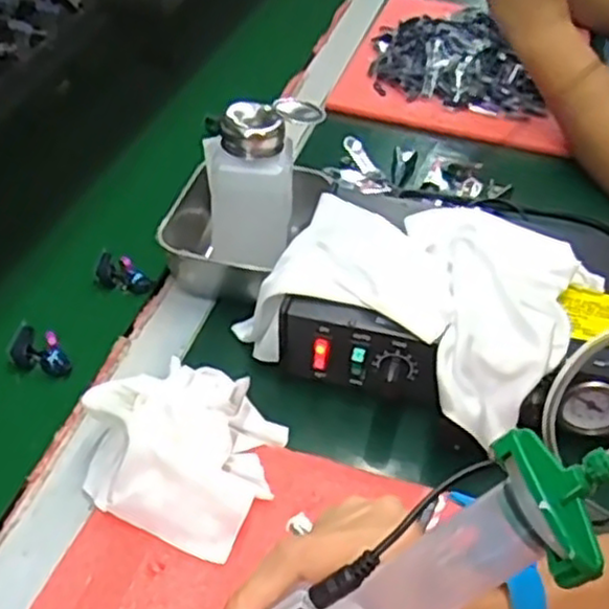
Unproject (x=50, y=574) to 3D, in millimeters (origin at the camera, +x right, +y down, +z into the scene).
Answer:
(-124, 134, 376)

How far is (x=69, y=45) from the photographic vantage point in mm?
872

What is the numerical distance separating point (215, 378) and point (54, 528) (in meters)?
0.115

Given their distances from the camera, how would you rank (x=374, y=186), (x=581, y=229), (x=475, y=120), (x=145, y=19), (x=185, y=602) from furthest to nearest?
(x=145, y=19), (x=475, y=120), (x=374, y=186), (x=581, y=229), (x=185, y=602)

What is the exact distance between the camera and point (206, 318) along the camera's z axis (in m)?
0.546

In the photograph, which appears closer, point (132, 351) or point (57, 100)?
point (132, 351)

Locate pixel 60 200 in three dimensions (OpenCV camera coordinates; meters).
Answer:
(-0.242, -0.102, 0.799)

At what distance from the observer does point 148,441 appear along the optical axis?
0.385 m

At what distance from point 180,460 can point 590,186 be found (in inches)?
19.45

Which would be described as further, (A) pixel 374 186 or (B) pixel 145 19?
(B) pixel 145 19

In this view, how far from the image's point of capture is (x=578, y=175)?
0.711 metres

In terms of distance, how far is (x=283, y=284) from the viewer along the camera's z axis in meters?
0.469

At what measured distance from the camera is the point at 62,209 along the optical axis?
31.48 inches

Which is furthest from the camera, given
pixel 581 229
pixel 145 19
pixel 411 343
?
pixel 145 19

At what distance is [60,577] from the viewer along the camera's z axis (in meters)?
0.372

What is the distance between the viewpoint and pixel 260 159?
0.488 m

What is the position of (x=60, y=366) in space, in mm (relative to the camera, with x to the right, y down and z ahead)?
(-150, 40, 485)

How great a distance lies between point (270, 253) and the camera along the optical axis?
523 millimetres

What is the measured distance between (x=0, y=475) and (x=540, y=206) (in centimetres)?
61.0

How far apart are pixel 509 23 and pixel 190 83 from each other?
1.517 ft

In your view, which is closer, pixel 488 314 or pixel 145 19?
pixel 488 314

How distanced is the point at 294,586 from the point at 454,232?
1.004ft

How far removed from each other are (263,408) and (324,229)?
0.411 ft
